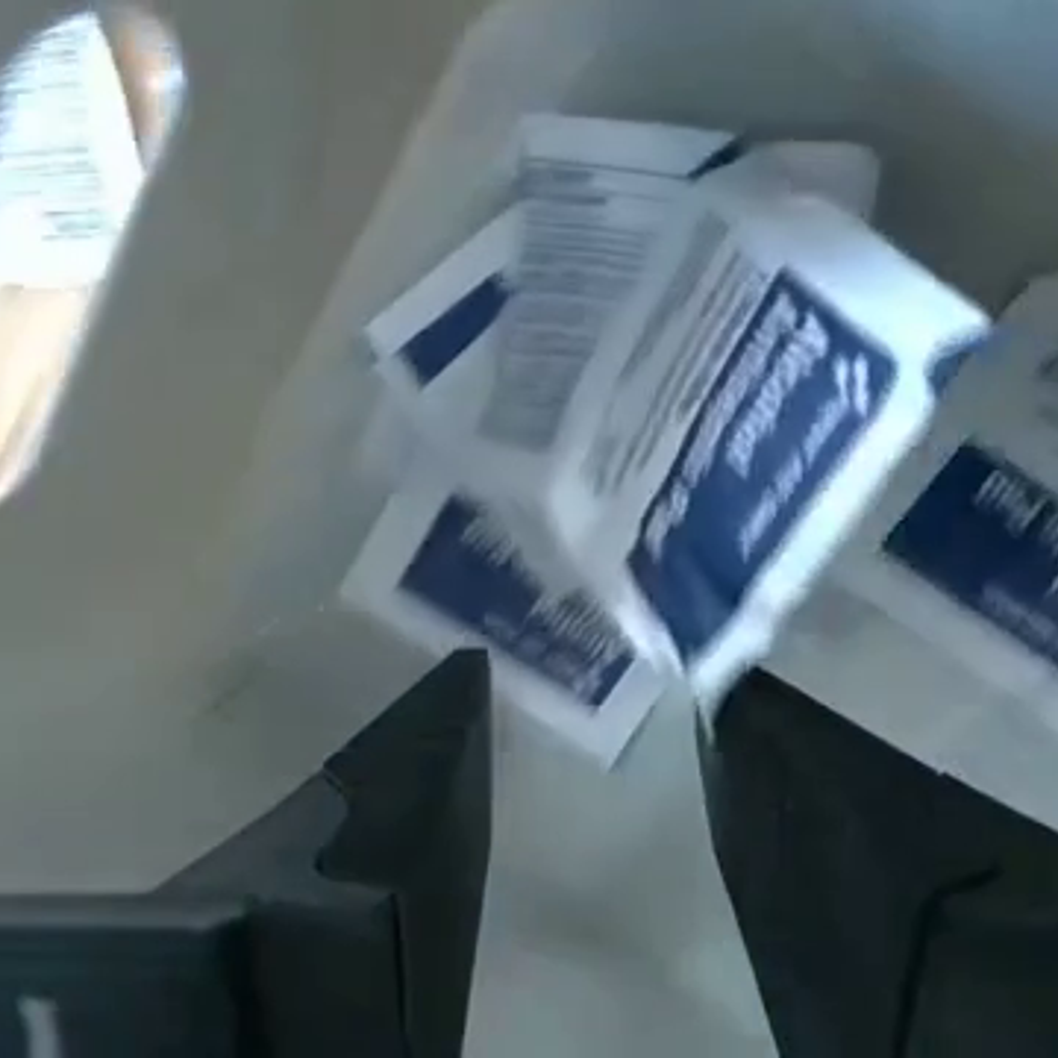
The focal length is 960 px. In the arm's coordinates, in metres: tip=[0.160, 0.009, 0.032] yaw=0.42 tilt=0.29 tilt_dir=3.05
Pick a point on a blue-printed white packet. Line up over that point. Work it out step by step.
Blue-printed white packet: pixel (442, 577)
Where the gripper would land: (646, 616)
Error right in the image ~ -0.032 m
Error up in the image ~ 0.004 m
Image right, in the arm's axes = (cos(yaw), sin(yaw)) = (cos(0.42), sin(0.42)) = (0.913, 0.408)
Image up, in the arm's axes = (-sin(yaw), cos(yaw)) = (-0.408, 0.913)
Move = error right * image right + error up * image up = -0.032 * (0.913, 0.408) + 0.004 * (-0.408, 0.913) = (-0.031, -0.009) m
New position = tip + move = (0.160, 0.009) + (-0.031, -0.009) = (0.129, 0.000) m
Length of the move = sqrt((-0.031)**2 + (-0.009)**2) = 0.032 m
Lined up before the move (within 0.02 m)? 0.032 >= 0.02, so no
